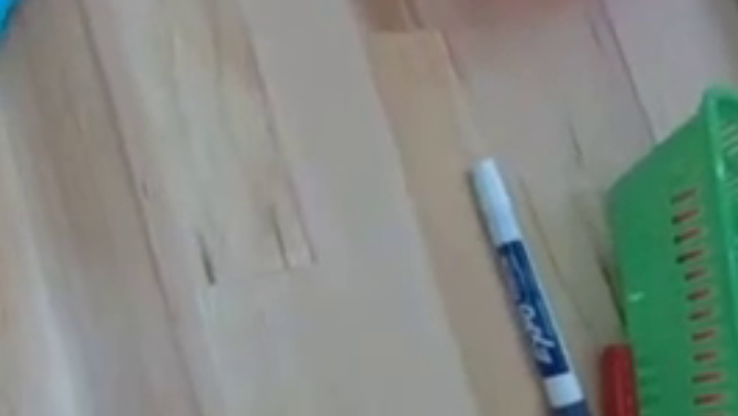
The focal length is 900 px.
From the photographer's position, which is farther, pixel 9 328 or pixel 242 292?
pixel 242 292

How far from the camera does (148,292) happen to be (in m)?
0.26

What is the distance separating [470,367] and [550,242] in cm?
6.5

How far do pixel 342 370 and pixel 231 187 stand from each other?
6.7cm

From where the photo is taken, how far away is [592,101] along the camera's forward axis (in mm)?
386

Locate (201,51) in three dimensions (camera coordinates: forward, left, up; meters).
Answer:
(0.293, 0.055, 0.050)

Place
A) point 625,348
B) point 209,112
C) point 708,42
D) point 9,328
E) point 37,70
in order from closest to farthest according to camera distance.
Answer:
point 9,328 < point 37,70 < point 209,112 < point 625,348 < point 708,42

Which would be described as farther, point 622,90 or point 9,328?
point 622,90

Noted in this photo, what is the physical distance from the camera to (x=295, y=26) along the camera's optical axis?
12.49 inches

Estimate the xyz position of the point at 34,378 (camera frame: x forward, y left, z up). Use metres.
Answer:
(0.229, 0.090, -0.046)

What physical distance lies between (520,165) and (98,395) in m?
0.19

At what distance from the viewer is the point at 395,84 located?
0.33 meters

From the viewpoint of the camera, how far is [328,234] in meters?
0.30

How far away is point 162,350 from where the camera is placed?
25.2 cm

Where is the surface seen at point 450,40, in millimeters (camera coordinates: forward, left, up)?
(354, -29, 62)

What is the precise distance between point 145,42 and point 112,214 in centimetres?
5.9

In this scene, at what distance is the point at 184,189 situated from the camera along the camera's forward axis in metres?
0.27

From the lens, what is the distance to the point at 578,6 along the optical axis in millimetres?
401

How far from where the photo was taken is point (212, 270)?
269 mm

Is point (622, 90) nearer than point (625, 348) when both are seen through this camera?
No

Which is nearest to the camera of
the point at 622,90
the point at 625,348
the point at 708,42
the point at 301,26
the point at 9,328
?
the point at 9,328

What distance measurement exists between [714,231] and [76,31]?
21.7cm

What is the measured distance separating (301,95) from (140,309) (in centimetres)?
9.7
